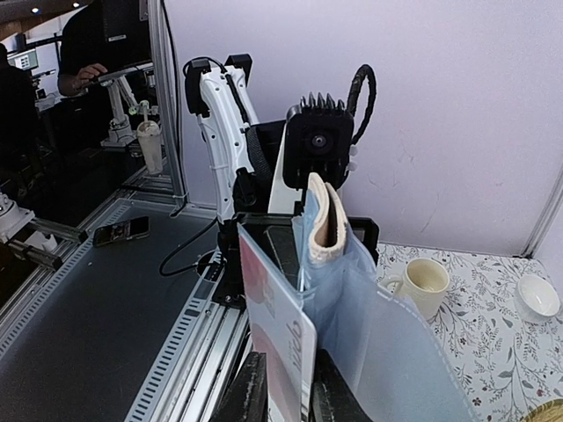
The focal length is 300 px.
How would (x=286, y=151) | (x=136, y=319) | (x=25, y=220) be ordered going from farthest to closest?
(x=25, y=220) → (x=136, y=319) → (x=286, y=151)

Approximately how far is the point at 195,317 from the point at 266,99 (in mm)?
476

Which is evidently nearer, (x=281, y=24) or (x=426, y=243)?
(x=281, y=24)

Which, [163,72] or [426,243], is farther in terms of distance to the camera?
[426,243]

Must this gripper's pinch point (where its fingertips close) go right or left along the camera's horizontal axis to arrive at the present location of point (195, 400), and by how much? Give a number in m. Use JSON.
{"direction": "left", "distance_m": 0.136}

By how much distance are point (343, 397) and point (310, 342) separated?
1.7 centimetres

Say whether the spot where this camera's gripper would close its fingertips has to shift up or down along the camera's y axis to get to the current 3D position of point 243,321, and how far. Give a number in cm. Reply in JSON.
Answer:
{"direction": "down", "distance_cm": 15.1}

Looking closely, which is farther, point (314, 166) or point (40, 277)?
point (40, 277)

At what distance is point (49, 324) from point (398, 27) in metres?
0.935

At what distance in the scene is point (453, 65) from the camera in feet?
1.632

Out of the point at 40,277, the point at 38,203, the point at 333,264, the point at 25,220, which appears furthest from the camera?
the point at 38,203

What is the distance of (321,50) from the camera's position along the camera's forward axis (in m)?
0.549

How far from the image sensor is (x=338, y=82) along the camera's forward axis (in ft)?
1.901

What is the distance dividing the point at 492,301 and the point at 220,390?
0.581 metres

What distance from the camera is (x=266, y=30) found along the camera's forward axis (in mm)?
546

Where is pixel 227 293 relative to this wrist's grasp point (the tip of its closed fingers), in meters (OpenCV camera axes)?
(-0.109, 0.111, 0.470)

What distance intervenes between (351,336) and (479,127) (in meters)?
0.660

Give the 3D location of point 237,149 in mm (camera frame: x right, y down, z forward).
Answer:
(-53, -70, 346)

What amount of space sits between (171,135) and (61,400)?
63.9 cm

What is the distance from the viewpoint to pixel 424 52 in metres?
0.501

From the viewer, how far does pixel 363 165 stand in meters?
0.673

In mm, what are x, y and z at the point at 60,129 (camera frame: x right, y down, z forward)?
(-2546, -913, 2696)

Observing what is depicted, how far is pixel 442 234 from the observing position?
2.370ft

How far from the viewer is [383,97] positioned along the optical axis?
57.6 centimetres

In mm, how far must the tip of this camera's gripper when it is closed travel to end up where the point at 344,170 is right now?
106

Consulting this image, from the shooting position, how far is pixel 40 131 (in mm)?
2380

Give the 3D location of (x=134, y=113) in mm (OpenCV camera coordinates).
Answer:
(-632, -407, 1126)
